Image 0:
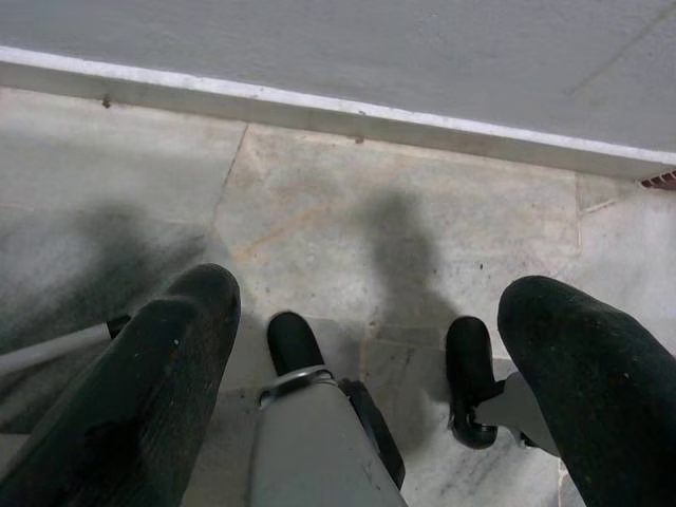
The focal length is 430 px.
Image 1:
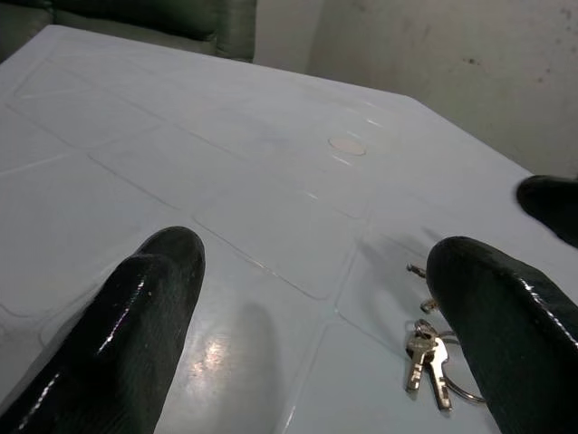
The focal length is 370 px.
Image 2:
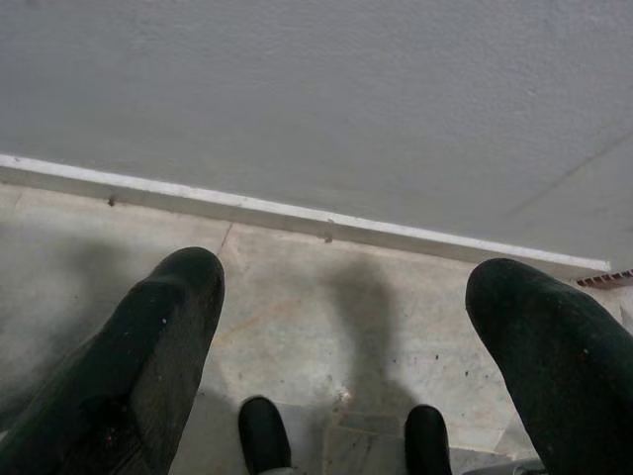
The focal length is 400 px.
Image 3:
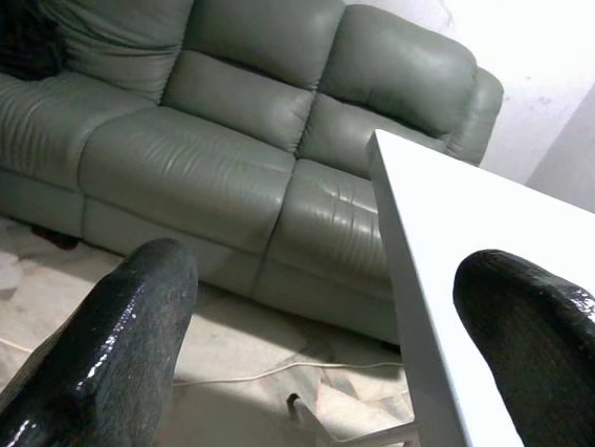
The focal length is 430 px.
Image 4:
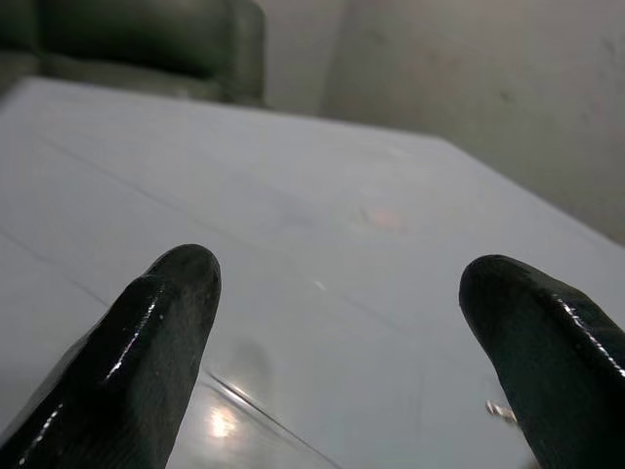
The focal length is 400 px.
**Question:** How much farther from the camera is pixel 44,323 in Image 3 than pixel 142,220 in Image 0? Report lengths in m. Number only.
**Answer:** 0.290

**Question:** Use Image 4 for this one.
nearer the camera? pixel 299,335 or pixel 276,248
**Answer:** pixel 299,335

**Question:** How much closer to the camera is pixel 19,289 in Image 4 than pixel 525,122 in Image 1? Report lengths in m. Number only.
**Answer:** 0.642

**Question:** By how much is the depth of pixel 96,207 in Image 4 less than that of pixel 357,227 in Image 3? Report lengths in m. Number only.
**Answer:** 0.713

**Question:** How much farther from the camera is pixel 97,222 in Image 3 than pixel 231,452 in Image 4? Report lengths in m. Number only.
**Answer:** 0.876

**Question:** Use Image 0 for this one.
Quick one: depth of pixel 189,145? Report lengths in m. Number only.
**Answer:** 0.646

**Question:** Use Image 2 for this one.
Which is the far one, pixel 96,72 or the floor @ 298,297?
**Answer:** floor @ 298,297

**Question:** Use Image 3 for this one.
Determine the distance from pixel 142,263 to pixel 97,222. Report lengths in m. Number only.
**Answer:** 1.061

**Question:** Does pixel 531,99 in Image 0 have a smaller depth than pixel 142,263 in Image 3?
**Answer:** no

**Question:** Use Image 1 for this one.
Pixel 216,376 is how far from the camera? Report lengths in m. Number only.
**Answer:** 0.153

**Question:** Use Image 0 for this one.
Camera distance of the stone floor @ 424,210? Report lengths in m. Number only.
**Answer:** 0.677

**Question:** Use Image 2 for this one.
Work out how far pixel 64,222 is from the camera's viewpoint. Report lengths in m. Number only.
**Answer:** 0.690

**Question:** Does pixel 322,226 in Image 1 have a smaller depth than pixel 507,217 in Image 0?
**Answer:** yes

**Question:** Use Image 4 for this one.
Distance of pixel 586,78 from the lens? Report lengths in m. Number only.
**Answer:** 0.823

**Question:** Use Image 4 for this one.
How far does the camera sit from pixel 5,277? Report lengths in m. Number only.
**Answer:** 0.212

